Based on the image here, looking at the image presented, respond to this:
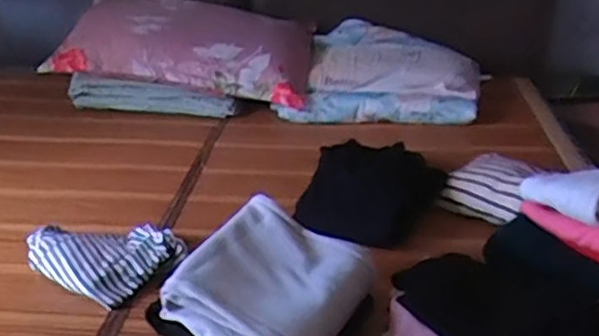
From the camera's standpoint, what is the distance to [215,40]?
5.947ft

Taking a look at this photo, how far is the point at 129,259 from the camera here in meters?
1.150

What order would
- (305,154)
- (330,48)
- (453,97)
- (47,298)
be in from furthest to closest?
(330,48)
(453,97)
(305,154)
(47,298)

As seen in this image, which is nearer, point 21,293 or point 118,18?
point 21,293

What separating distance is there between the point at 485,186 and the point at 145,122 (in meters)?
0.952

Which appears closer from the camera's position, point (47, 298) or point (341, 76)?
point (47, 298)

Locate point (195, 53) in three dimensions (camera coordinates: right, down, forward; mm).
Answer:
(-276, -304, 1790)

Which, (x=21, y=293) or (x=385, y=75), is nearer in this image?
(x=21, y=293)

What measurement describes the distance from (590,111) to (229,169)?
3.981 feet

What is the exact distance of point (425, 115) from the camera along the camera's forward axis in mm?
1669

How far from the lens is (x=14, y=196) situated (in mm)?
1456

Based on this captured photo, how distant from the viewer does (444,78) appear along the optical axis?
178.6cm

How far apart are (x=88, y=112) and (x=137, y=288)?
34.47 inches

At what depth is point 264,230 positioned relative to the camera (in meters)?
1.001

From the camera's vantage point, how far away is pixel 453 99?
5.595 ft

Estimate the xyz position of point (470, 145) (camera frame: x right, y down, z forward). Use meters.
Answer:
(0.404, -0.054, 1.592)

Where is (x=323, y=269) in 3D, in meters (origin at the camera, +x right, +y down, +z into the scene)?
(0.034, 0.141, 0.940)

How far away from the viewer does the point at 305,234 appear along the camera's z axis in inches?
39.11

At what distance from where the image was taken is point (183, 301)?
2.931 feet

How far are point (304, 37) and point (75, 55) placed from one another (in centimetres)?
62.8

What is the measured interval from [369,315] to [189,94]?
3.276ft

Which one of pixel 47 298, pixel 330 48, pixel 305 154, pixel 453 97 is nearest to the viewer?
pixel 47 298

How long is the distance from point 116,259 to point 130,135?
0.656m
